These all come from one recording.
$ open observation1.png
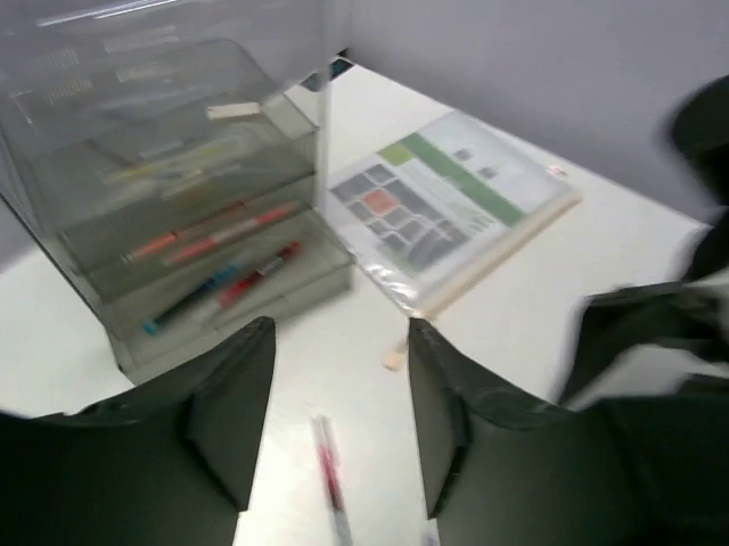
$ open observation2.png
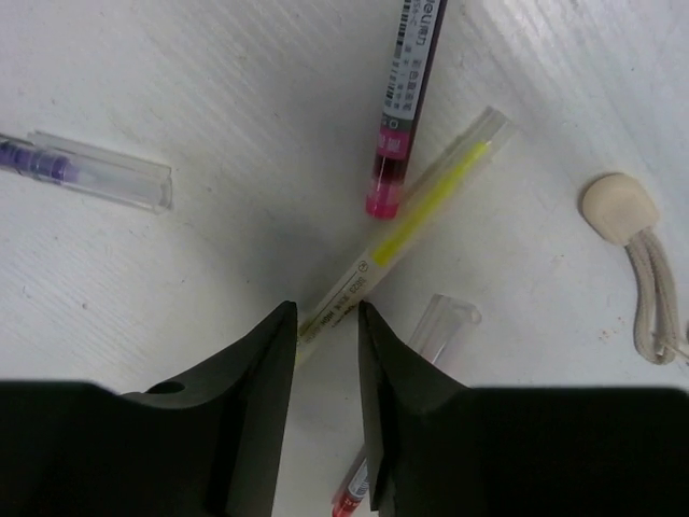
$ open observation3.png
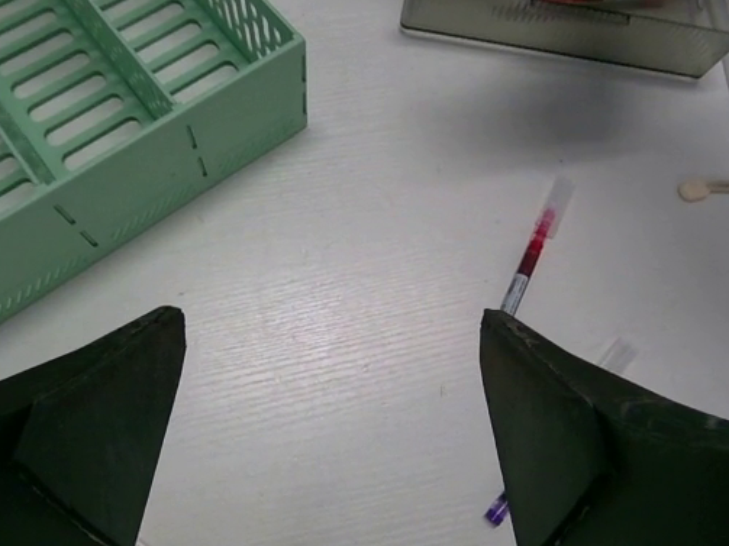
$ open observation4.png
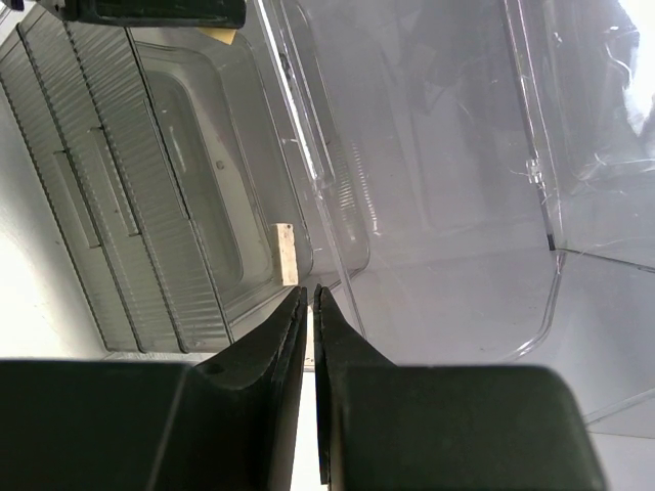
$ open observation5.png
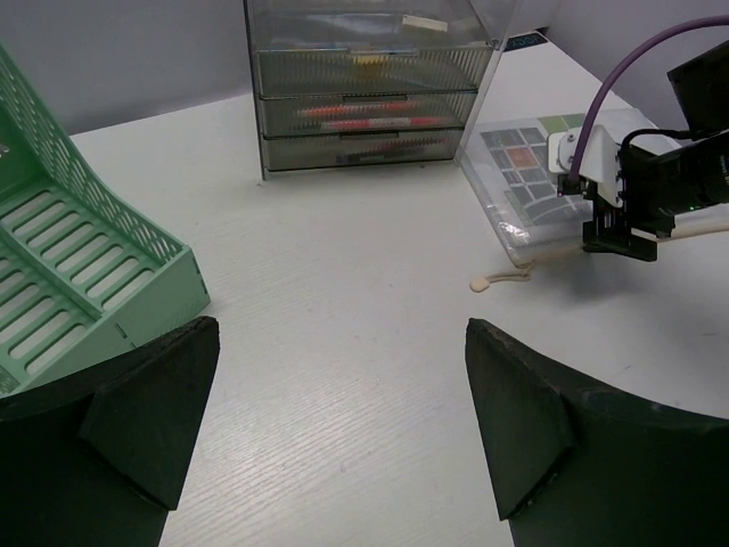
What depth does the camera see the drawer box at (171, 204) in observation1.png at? Around 37.8 centimeters.
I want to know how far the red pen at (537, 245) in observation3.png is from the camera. Around 38.0 centimeters.
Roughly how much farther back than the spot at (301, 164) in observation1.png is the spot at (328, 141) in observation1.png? Close to 20.7 centimeters.
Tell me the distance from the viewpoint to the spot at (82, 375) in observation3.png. Looks like 9.6 centimeters.
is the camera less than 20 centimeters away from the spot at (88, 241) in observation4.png No
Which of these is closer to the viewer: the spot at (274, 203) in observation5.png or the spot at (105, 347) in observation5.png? The spot at (105, 347) in observation5.png, by the look of it.
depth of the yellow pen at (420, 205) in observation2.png Close to 12.4 centimeters.
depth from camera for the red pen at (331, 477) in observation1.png The red pen at (331, 477) in observation1.png sits about 39.0 centimeters away.
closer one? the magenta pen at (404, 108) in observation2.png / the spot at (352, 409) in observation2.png That would be the magenta pen at (404, 108) in observation2.png.
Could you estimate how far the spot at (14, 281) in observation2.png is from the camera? Close to 16.2 centimeters.
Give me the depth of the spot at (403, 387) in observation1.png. Maybe 44.4 centimeters.
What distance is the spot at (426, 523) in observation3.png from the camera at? 32.7 centimeters.
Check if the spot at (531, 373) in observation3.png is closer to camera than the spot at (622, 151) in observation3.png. Yes
